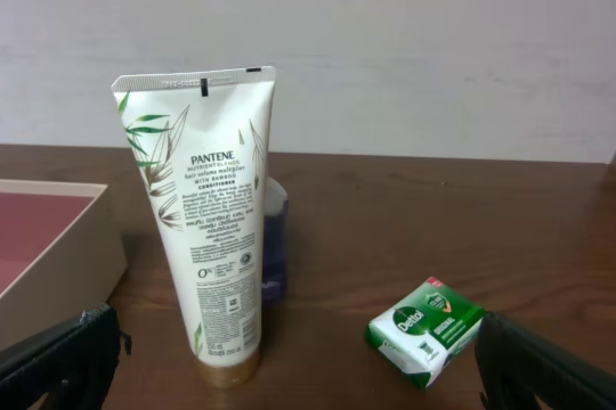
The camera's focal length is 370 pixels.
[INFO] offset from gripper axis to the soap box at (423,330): 9.6 cm to the right, 12.8 cm down.
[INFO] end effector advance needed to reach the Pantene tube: 10.0 cm.
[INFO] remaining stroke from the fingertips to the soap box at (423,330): 13.8 cm.
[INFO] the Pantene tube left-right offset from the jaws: 4.6 cm to the left.
